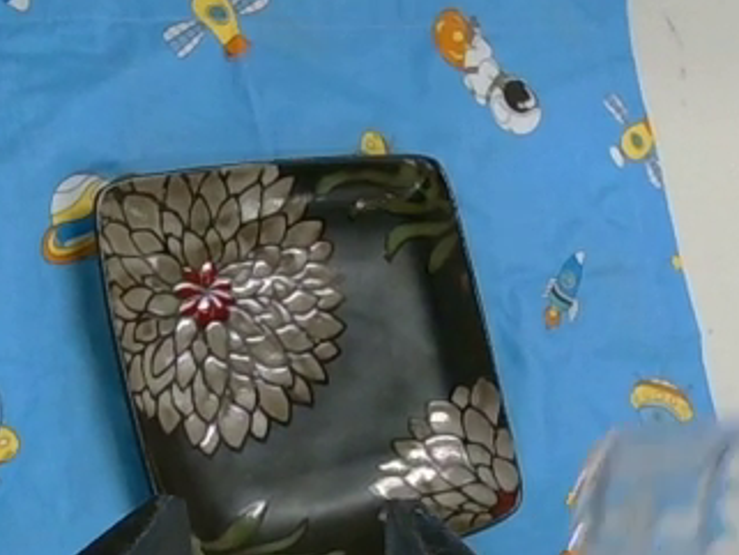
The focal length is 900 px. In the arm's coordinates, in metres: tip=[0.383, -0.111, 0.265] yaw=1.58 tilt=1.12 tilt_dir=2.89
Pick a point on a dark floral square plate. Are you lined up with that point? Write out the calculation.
Dark floral square plate: at (298, 323)
Going straight down, the gripper lands at: (26, 546)
Gap right in the image ≈ 0.121 m
Gap up in the image ≈ 0.106 m
Image right, in the arm's axes = (cos(yaw), sin(yaw)) = (cos(1.58), sin(1.58)) = (-0.009, 1.000)
Image up, in the arm's axes = (-sin(yaw), cos(yaw)) = (-1.000, -0.009)
Move = gap right × image right + gap up × image up = 0.121 × (-0.009, 1.000) + 0.106 × (-1.000, -0.009) = (-0.107, 0.120) m
Target = tip + move = (0.383, -0.111) + (-0.107, 0.120) = (0.276, 0.009) m
Length of the move = √((-0.107)² + 0.120²) = 0.161 m
Lined up (within 0.02 m)? 0.161 ≥ 0.02, so no
